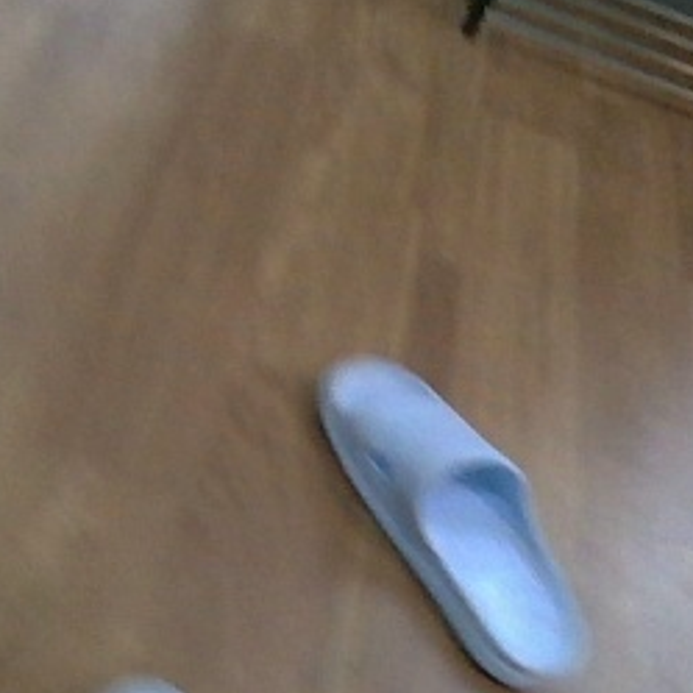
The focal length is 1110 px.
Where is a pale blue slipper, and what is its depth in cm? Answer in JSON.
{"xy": [449, 499], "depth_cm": 72.6}
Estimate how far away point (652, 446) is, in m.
0.864
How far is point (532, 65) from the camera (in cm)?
116.5
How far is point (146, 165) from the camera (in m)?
0.907
